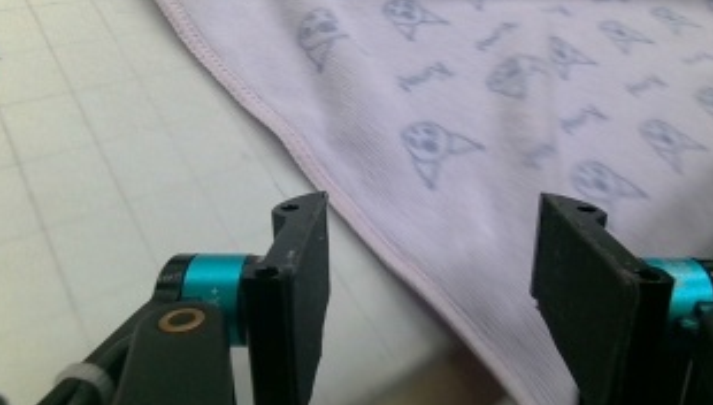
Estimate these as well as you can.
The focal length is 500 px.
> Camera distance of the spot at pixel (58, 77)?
approximately 16.1 cm
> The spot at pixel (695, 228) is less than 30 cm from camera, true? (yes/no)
yes
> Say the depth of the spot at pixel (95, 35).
approximately 17.7 cm
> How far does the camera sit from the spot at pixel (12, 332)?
approximately 11.1 cm
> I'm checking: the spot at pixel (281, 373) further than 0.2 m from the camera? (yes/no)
no
